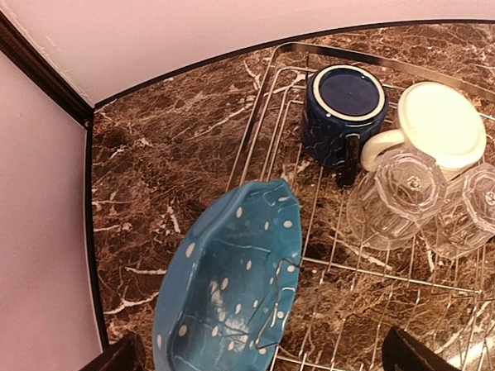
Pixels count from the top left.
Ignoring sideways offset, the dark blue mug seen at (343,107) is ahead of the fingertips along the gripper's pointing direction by 193 mm.
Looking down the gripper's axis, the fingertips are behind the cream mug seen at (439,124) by 173 mm.
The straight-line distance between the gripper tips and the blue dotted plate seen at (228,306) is 107 mm.
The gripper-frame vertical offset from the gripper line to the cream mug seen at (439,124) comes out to 60 mm up.
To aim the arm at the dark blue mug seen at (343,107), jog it 75 mm right and 65 mm up.
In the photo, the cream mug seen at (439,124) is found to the right of the gripper.
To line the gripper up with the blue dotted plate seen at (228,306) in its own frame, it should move 24 mm left and 62 mm down.
